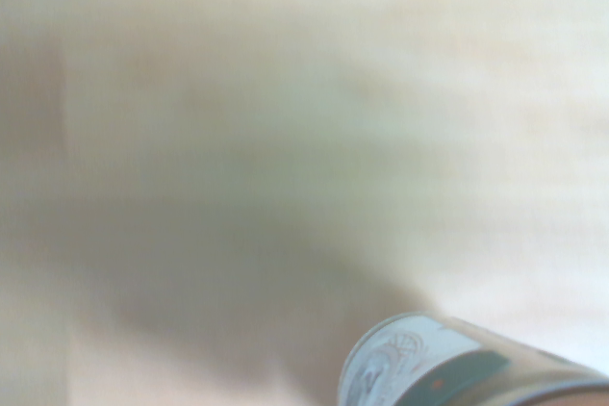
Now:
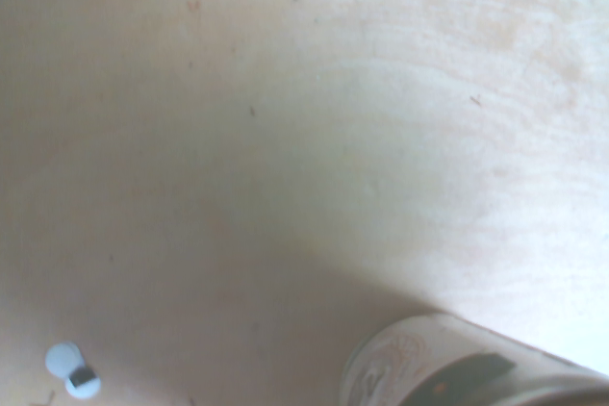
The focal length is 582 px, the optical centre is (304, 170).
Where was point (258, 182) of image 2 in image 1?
out of view
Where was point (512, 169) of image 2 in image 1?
out of view
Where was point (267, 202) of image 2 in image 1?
out of view
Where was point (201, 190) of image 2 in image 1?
out of view
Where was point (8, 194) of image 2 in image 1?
out of view
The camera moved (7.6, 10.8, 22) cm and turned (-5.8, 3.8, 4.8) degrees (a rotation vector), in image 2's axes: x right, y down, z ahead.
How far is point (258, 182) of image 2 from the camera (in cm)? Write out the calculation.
In image 1: out of view, so can't triangulate
Estimated depth ≈ 14.7 cm
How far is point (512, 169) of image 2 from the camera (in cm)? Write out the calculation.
In image 1: out of view, so can't triangulate
Estimated depth ≈ 15.3 cm
